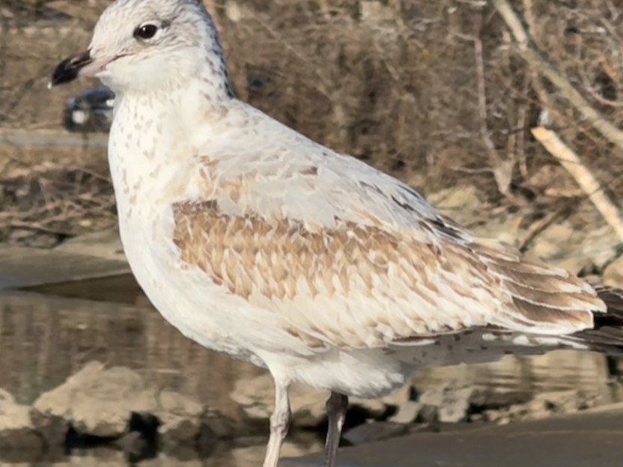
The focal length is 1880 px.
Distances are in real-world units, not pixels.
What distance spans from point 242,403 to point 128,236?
23.2 feet

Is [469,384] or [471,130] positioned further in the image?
[471,130]

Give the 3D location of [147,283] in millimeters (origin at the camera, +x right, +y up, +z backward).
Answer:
(-482, -147, -5535)

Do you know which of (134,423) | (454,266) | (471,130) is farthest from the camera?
(471,130)

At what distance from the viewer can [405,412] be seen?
40.8ft

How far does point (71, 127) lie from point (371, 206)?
15.8m

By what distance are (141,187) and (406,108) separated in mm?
14930

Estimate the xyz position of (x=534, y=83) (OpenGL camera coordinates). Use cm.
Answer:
(193, 130, -1626)

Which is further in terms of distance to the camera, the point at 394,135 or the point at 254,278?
the point at 394,135

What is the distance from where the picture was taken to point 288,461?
10949mm

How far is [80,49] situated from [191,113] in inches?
588

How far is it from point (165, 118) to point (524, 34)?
912 cm

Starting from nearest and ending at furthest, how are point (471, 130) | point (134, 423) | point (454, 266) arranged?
point (454, 266), point (134, 423), point (471, 130)

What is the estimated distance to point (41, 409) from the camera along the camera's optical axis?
12014 millimetres

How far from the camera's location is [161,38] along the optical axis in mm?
5638

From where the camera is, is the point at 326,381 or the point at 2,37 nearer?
the point at 326,381

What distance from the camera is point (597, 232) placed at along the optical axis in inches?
706

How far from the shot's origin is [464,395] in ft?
42.2

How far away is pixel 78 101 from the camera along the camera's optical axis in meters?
20.9

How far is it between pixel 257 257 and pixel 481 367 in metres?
9.41

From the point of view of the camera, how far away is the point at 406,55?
2036 centimetres

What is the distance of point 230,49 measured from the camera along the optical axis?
794 inches

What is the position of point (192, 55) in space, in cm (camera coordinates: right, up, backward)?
(-36, 53, -564)
